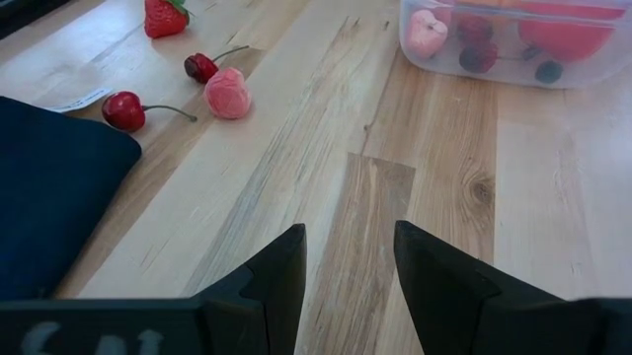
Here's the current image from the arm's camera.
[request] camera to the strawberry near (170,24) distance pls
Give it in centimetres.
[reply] 26.3 cm, roughly.
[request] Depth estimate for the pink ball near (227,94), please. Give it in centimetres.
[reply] Roughly 19.6 cm from the viewpoint.
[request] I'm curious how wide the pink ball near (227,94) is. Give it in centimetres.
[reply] Around 2.6 cm across.
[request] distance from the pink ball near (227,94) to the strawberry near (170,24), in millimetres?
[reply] They're about 122 mm apart.
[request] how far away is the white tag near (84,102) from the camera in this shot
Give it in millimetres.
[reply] Somewhere near 210 mm.
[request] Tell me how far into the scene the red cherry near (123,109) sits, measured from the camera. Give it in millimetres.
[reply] Looks like 191 mm.
